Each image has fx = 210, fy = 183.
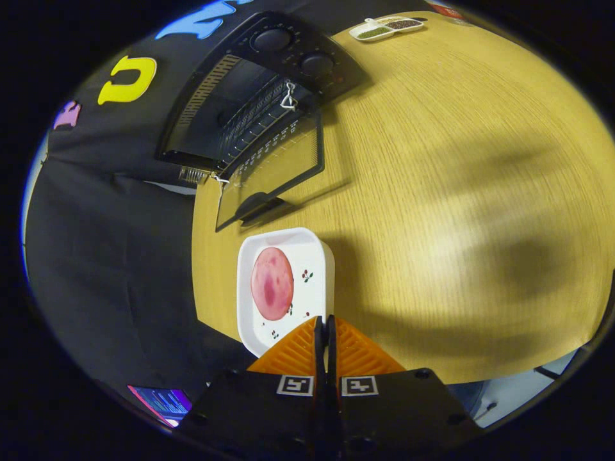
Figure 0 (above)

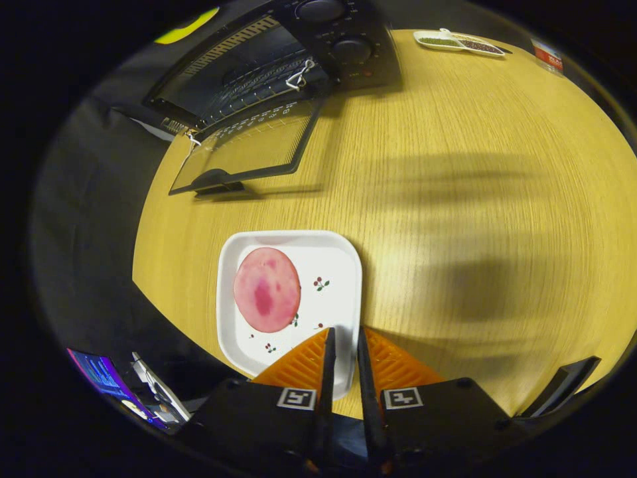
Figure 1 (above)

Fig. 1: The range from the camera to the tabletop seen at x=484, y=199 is 0.11 metres.
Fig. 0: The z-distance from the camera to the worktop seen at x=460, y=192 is 0.12 metres.
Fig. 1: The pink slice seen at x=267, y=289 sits 0.18 metres from the camera.
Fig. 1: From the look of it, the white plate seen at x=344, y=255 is 0.16 metres from the camera.
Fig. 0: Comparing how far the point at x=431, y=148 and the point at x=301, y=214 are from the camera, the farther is the point at x=301, y=214.
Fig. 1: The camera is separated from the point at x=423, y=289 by 0.12 metres.
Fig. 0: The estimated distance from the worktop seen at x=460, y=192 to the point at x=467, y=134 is 0.06 metres.
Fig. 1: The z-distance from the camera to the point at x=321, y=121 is 0.21 metres.
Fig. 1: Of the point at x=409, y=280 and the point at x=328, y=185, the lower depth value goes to the point at x=409, y=280.
